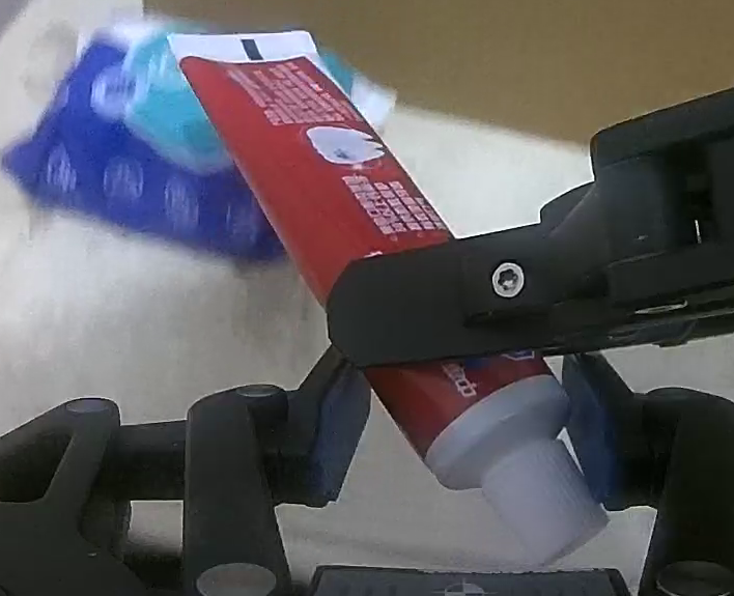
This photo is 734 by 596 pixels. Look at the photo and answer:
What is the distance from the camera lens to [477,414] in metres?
0.118

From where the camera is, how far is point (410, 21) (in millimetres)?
292

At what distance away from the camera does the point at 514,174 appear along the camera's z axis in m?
0.316

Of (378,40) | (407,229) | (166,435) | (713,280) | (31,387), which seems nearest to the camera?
(713,280)

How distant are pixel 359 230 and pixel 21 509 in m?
0.082

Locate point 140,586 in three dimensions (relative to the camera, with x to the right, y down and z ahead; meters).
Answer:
(-0.021, 0.026, 0.064)

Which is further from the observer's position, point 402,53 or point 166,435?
point 402,53

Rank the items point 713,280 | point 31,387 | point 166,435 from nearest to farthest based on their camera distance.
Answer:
point 713,280 < point 166,435 < point 31,387

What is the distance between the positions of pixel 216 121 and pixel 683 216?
0.377 ft

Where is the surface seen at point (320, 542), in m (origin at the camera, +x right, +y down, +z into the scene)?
(-0.015, 0.074, 0.227)

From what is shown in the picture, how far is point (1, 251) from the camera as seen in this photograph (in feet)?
0.907

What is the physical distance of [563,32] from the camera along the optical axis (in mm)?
285

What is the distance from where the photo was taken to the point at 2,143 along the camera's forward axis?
306 millimetres

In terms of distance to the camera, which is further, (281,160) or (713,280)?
(281,160)

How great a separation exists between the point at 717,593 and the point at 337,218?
0.096 m

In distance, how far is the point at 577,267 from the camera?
0.083 m

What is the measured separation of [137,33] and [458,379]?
20.6cm

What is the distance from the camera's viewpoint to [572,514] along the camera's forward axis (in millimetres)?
117

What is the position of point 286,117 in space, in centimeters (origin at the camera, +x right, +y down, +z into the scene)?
(-1.7, -3.7, 15.7)

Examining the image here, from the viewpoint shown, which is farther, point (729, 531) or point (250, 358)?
point (250, 358)

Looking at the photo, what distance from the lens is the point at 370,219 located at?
0.460ft

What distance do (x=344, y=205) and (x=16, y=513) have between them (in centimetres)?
8.6

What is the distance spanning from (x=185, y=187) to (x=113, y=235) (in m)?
0.045
